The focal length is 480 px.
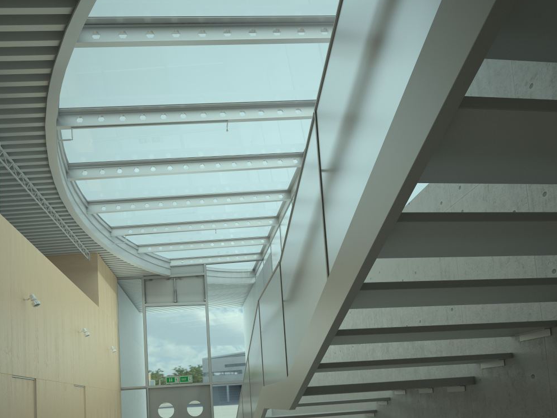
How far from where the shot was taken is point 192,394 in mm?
14200

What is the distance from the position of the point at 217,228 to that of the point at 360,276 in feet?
35.7

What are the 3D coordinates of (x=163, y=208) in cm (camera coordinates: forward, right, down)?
(1097, -254, 0)

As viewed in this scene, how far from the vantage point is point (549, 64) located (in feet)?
11.1

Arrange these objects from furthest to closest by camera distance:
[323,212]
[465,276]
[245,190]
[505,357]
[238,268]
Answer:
[238,268] > [245,190] > [465,276] > [505,357] > [323,212]

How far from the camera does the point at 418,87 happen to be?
163cm

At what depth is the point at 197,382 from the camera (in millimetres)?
14332

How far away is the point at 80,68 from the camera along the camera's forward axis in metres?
6.87

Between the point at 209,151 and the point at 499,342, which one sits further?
the point at 209,151

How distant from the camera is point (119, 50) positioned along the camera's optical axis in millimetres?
6696

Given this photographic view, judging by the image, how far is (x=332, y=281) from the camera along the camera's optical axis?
2.46 m

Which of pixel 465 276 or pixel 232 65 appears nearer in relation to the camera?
pixel 465 276

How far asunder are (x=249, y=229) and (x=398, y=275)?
345 inches

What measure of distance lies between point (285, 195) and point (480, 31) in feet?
33.7

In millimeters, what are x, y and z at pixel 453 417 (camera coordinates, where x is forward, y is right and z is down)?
(3994, 1594, 1826)

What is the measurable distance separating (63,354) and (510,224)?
8.36m

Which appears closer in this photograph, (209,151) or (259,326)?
(259,326)

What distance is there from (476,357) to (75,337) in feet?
27.3

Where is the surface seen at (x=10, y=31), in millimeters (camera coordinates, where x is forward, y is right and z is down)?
(5442, -2651, -1677)

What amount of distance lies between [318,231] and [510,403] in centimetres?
199

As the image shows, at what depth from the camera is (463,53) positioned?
1.38 metres

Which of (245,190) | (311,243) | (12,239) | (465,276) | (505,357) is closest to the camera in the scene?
(311,243)

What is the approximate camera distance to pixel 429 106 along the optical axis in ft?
5.04
